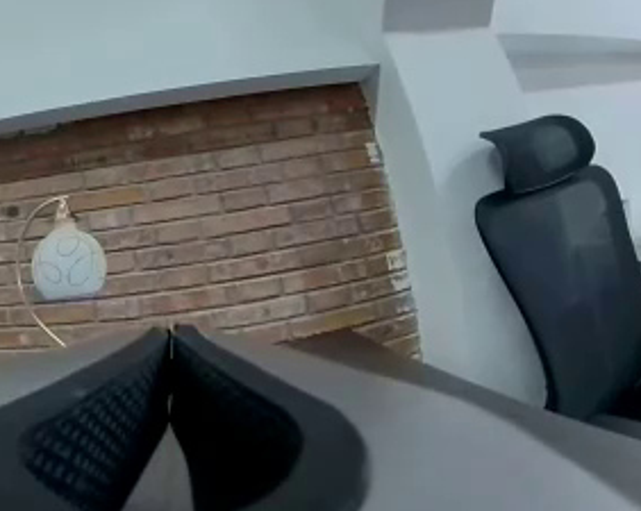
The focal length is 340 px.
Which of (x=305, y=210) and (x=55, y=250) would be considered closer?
(x=55, y=250)

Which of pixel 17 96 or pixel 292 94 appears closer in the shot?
pixel 17 96

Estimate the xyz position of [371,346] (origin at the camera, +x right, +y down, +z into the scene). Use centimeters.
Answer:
(11.6, 20.0, 82.1)

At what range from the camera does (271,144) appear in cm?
92.3

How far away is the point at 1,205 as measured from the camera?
2.189 feet

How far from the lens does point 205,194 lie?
0.863m

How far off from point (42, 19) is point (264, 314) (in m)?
1.046

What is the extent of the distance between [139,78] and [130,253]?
461mm

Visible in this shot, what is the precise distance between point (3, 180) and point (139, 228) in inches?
17.54

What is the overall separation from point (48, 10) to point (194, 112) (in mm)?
546

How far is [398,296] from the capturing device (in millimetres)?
1033

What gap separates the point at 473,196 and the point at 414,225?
166mm

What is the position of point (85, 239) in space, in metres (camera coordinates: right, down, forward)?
(-0.386, -0.009, 0.489)

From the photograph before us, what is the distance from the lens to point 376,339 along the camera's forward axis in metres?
1.010

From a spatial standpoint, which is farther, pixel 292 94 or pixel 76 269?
pixel 292 94

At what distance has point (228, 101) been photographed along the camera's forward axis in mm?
884

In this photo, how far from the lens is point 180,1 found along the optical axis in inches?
27.96

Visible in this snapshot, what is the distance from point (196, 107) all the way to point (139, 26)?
28.4 cm

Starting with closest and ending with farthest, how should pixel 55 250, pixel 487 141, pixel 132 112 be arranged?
1. pixel 55 250
2. pixel 132 112
3. pixel 487 141

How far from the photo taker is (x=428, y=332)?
1.008 metres

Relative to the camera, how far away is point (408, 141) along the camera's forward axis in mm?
898

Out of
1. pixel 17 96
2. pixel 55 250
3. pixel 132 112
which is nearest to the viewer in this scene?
pixel 55 250

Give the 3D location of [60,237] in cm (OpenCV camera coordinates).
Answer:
(-41.8, -0.9, 45.9)
